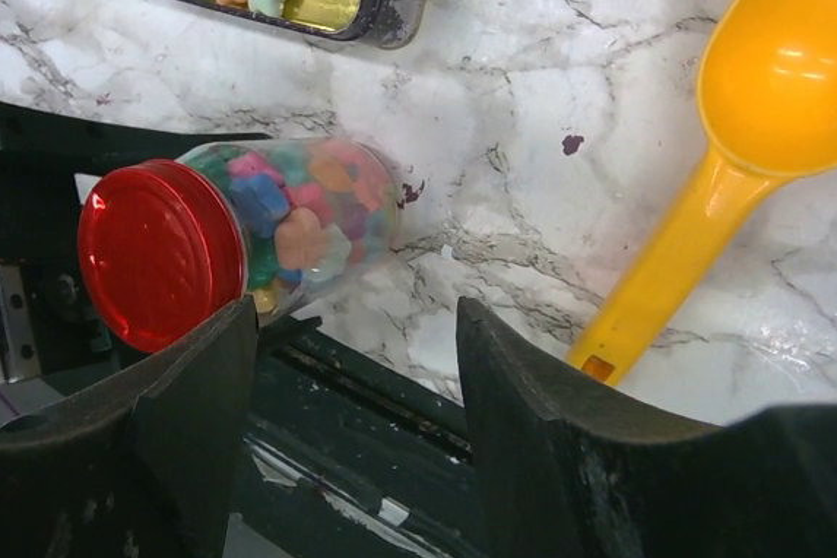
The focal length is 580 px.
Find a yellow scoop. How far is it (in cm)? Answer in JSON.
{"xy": [770, 72], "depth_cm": 17.6}
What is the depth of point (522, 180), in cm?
25.6
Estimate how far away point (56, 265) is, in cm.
24.6
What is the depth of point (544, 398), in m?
0.084
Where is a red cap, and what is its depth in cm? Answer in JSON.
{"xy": [159, 241], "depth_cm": 18.1}
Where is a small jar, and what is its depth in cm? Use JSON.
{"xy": [273, 219], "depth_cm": 20.0}
